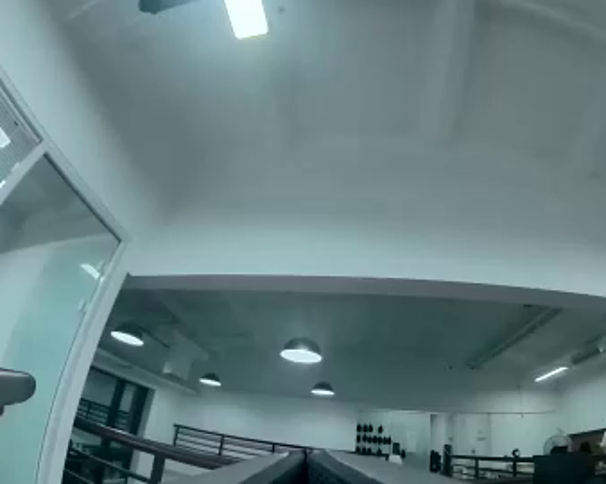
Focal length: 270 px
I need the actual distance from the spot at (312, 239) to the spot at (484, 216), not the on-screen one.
Roughly 4.9 ft.
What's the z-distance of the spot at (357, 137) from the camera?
It's about 9.6 ft away.
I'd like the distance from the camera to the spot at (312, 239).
Looks like 7.2 ft.
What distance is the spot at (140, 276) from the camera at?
Approximately 7.3 ft.
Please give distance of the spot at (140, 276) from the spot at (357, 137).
I get 8.4 ft.
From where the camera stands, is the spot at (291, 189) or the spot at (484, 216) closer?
I'd say the spot at (484, 216).
